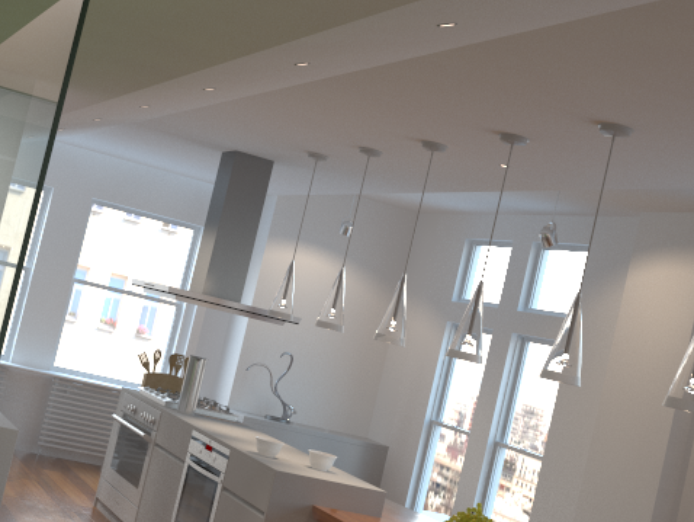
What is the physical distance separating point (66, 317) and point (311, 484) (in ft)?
16.4

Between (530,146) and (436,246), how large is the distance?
5.04 meters

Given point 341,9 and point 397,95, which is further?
point 397,95

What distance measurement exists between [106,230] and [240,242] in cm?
281

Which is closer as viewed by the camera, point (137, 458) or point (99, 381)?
point (137, 458)

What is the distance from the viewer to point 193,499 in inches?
275

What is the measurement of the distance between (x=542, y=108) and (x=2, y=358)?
667cm

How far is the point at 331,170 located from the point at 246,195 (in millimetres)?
586

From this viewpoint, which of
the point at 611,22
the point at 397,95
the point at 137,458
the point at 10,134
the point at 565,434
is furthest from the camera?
the point at 565,434

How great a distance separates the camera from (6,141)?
117 inches

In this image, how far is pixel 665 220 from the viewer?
315 inches

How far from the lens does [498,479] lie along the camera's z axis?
933 centimetres

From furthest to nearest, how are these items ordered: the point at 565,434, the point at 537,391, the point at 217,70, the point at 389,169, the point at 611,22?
the point at 537,391 > the point at 565,434 > the point at 389,169 > the point at 217,70 > the point at 611,22

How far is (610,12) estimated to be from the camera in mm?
3526

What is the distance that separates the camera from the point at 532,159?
241 inches

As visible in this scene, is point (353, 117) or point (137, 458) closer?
point (353, 117)

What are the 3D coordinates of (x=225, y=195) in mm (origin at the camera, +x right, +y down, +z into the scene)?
(-783, -421, 8264)

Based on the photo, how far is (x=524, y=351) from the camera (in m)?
9.46

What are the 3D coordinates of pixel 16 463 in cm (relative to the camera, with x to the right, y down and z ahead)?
(-252, 155, 972)

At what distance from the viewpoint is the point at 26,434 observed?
34.2 feet

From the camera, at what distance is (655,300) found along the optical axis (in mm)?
7919

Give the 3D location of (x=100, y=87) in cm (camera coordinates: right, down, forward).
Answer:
(-100, -70, 517)

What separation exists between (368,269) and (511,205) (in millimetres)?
2036
